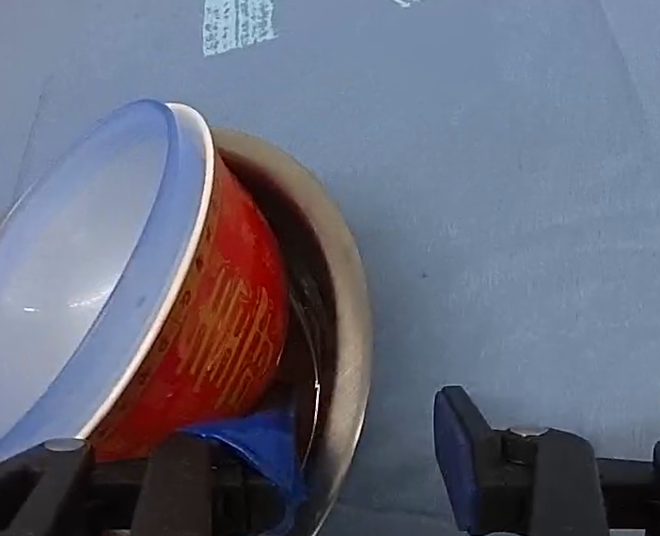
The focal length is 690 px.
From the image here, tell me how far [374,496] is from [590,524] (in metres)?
0.11

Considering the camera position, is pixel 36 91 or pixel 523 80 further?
pixel 36 91

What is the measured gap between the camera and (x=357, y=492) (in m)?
0.18

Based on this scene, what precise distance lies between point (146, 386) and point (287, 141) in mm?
148

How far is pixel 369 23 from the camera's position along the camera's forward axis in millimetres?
257

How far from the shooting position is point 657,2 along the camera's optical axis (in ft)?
0.70

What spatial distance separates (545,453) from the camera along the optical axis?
0.09m

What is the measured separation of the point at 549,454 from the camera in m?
0.09

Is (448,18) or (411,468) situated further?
(448,18)

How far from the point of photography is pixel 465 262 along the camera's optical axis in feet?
0.64

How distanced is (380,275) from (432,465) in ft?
0.19

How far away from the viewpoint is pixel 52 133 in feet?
0.98

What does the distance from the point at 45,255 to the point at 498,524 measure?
0.416ft

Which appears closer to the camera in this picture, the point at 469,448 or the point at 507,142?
the point at 469,448

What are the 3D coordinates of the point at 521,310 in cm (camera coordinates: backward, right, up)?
(-18.3, 5.1, -1.2)

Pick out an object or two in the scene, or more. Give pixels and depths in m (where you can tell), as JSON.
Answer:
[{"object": "steel bowl", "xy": [346, 329]}, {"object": "red bowl", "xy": [224, 320], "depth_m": 0.114}]

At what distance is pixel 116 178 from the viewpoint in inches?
6.38

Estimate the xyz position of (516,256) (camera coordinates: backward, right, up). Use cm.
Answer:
(-19.1, 5.2, 0.3)
